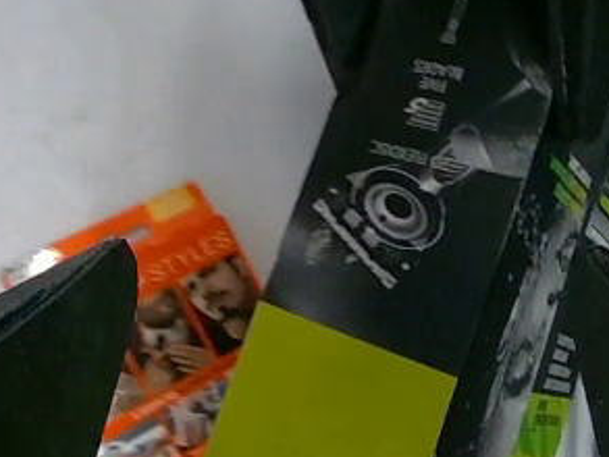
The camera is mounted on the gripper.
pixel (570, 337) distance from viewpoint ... 22.3cm
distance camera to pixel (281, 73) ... 43.3cm
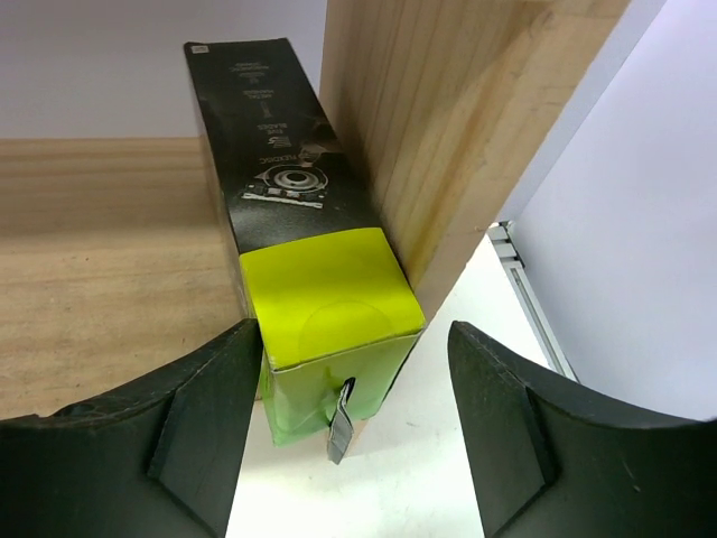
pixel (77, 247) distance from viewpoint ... 25.5cm
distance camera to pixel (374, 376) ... 16.5cm
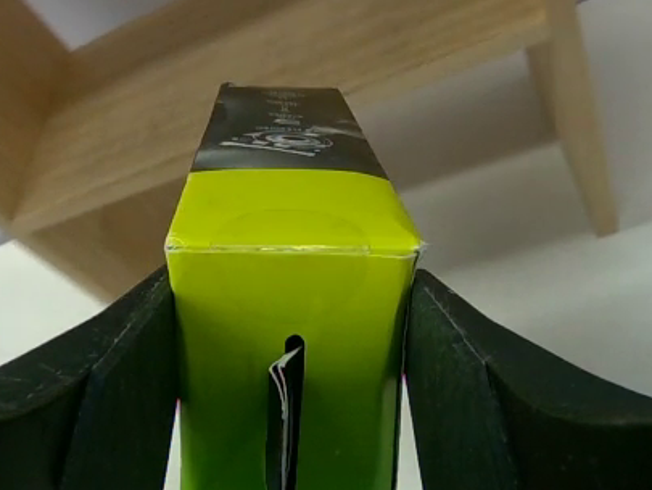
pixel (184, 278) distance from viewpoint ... 12.4cm
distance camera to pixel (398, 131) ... 62.7cm
